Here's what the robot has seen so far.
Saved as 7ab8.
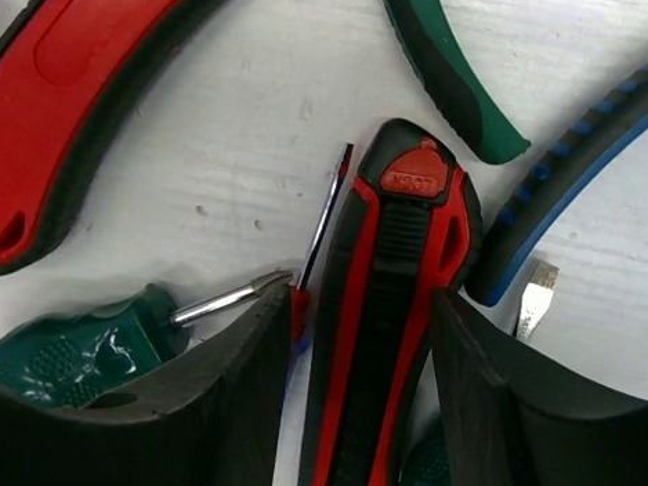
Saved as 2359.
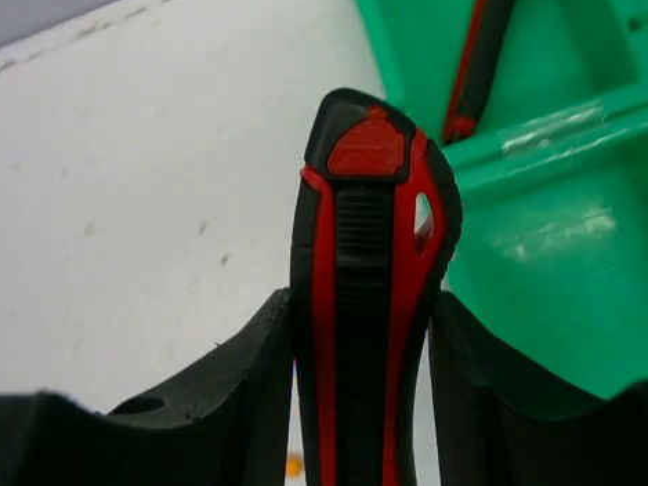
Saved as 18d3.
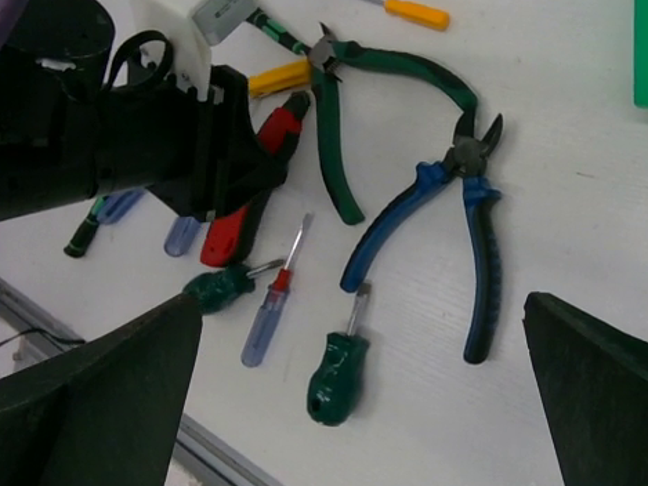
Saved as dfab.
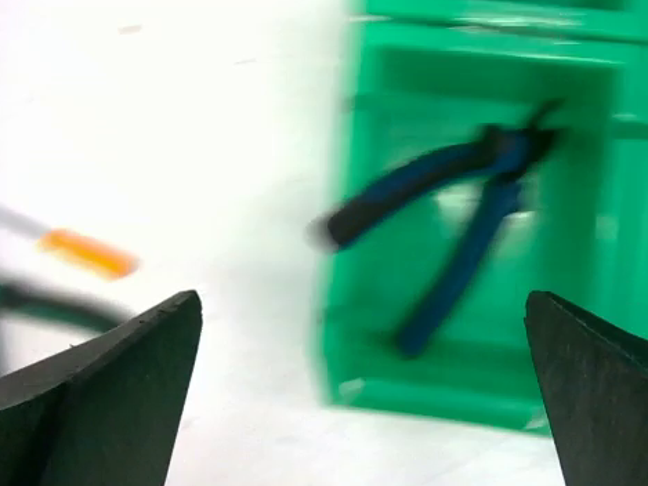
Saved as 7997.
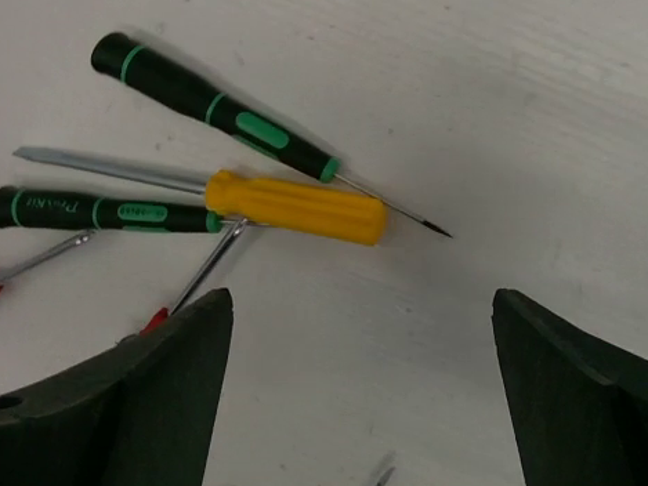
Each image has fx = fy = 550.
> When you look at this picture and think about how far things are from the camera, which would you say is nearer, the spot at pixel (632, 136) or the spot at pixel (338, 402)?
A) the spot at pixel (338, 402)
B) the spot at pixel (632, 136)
B) the spot at pixel (632, 136)
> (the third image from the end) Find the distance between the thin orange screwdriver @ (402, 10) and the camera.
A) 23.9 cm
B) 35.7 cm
B) 35.7 cm
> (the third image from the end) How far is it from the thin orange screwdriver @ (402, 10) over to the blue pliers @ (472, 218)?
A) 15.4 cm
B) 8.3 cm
A) 15.4 cm
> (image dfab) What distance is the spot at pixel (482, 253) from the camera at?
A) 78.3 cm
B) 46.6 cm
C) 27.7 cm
C) 27.7 cm
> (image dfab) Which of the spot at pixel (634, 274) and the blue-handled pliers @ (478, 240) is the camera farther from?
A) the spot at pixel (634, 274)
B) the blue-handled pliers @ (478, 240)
B) the blue-handled pliers @ (478, 240)
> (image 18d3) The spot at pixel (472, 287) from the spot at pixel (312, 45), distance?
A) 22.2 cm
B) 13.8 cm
A) 22.2 cm
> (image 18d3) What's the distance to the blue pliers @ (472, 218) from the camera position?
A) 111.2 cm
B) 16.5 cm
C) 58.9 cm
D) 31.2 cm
D) 31.2 cm
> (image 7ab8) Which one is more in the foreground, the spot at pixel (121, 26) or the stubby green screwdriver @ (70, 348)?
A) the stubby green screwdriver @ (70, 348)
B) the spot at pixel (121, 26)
B) the spot at pixel (121, 26)
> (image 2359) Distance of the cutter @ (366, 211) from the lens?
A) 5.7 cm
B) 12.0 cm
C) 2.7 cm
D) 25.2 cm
B) 12.0 cm
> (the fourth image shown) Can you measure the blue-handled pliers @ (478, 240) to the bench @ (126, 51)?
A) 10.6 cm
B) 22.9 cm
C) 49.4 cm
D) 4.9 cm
B) 22.9 cm
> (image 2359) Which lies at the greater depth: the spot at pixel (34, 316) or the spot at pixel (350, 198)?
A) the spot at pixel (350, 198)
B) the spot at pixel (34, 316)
B) the spot at pixel (34, 316)
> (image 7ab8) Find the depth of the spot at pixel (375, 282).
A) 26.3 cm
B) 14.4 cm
B) 14.4 cm
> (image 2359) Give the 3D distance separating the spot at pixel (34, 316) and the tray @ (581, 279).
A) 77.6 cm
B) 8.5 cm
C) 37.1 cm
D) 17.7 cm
C) 37.1 cm
